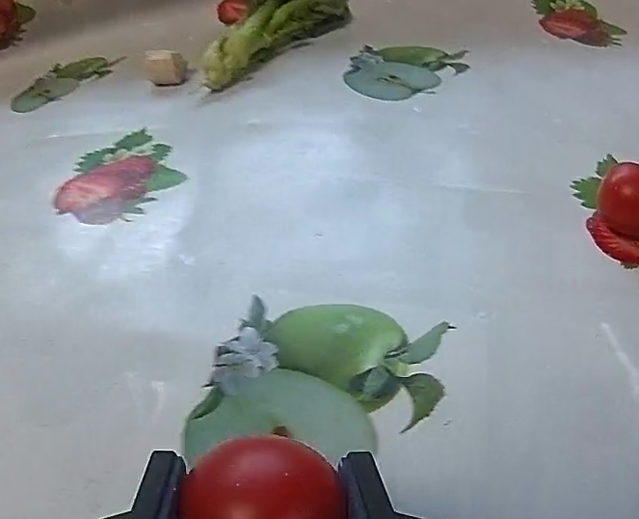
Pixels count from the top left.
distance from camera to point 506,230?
24.5 cm
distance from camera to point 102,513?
16.0 cm
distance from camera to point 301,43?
42.2 cm
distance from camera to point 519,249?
23.6 cm
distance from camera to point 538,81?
35.2 cm
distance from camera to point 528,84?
34.9 cm
